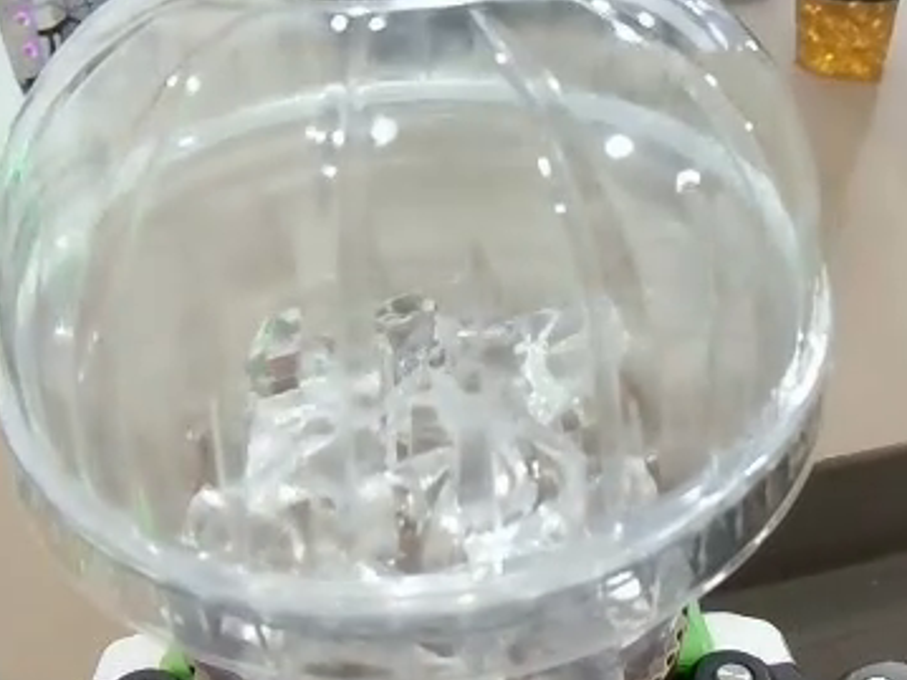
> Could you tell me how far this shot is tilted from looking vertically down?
52°
